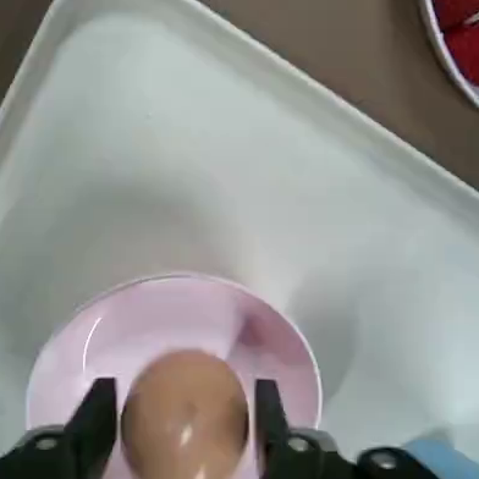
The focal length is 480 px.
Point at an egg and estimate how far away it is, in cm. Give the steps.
Location: (183, 418)
Edge pixels: (124, 404), (243, 448)
Apparent size = √((243 - 124)² + (448 - 404)²) = 127 px
Actual size ≈ 3.8 cm
Distance from the camera = focal length × actual size / apparent size = 480 × 3.8 / 127 = 14.4 cm
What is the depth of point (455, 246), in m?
0.237
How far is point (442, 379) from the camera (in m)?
0.254
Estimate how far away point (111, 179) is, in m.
0.210
